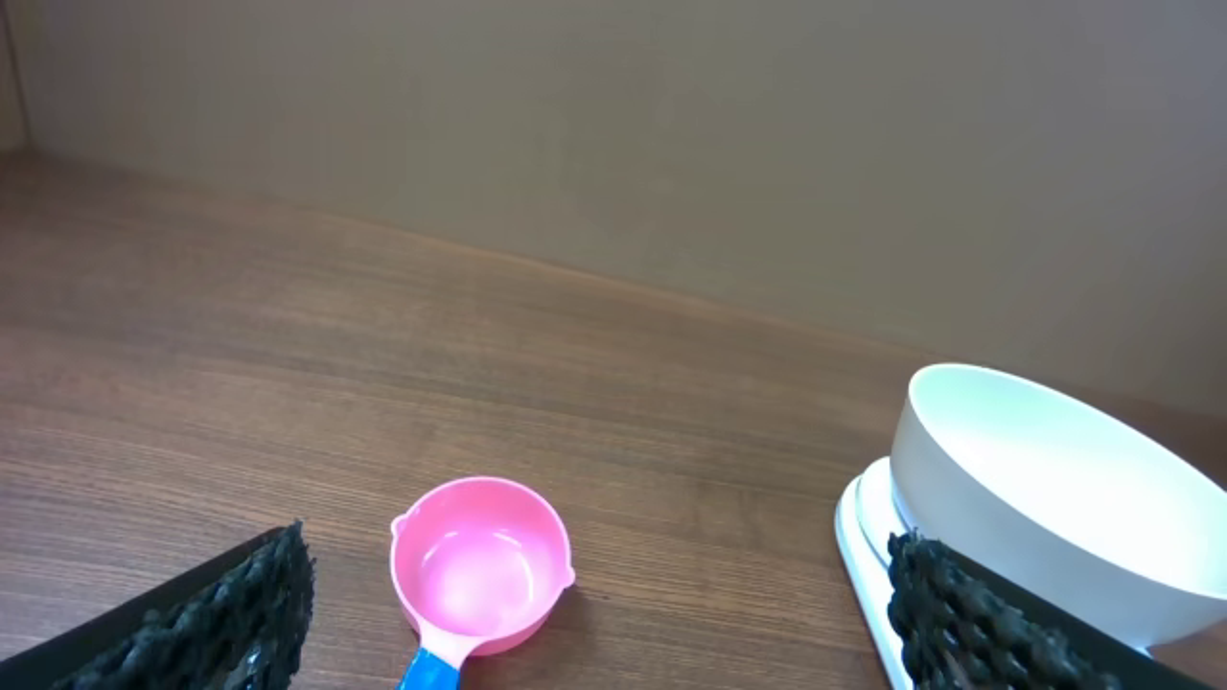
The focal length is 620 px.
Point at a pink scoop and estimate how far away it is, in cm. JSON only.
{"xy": [480, 562], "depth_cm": 28.7}
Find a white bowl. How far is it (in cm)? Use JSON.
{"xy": [1032, 482], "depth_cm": 38.2}
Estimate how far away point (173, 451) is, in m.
0.309
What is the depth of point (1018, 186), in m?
0.572
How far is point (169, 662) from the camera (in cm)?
6.7
